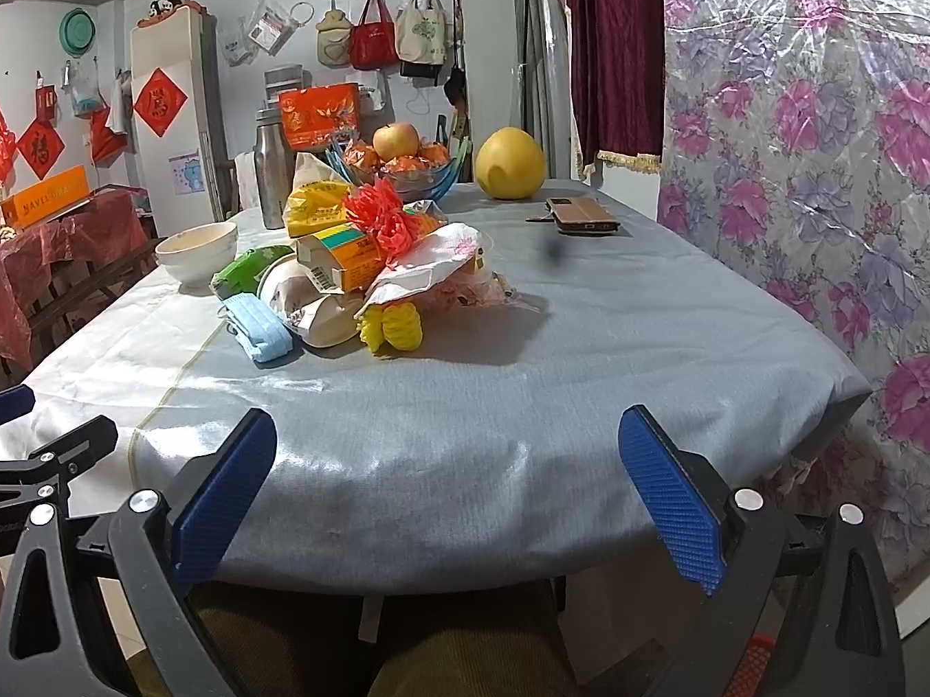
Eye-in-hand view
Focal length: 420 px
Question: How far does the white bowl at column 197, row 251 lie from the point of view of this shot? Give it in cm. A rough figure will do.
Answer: 44

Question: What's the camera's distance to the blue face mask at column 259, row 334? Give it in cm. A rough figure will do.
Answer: 31

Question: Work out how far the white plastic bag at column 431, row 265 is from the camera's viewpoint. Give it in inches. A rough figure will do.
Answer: 11

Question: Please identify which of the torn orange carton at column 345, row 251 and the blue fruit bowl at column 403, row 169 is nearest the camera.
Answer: torn orange carton

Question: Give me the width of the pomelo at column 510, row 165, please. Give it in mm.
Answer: 130

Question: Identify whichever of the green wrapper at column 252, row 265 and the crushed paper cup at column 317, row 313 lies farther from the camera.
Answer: green wrapper

